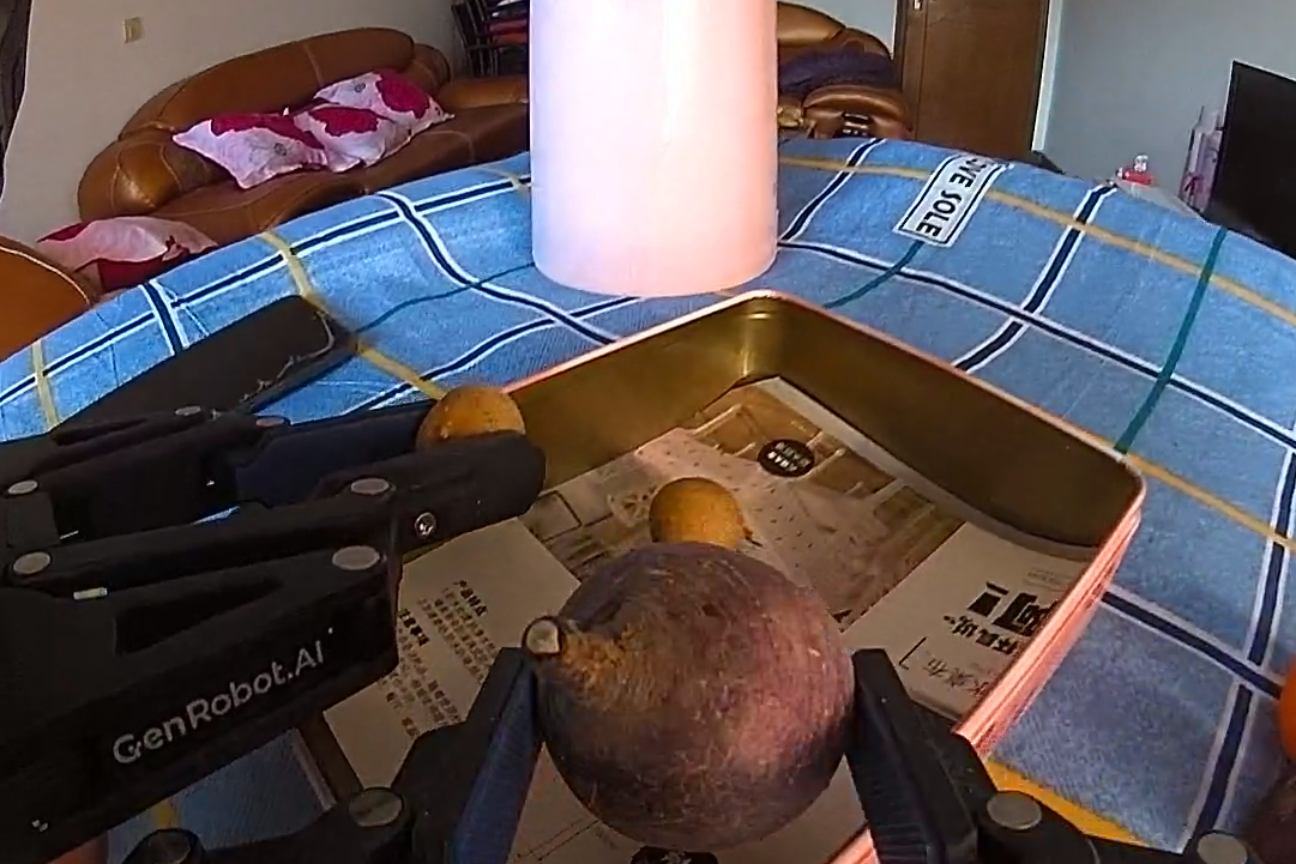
(1) Width of the big purple-brown round root near x=694, y=680 please. [cm]
Solution: About 4.5 cm.
(2) distance camera the big purple-brown round root near x=694, y=680
[cm]
Solution: About 9.2 cm.
(3) Give an estimate of the distance between the big purple-brown round root near x=694, y=680 and the small brownish-yellow fruit near x=694, y=507. [cm]
Solution: About 10.3 cm.
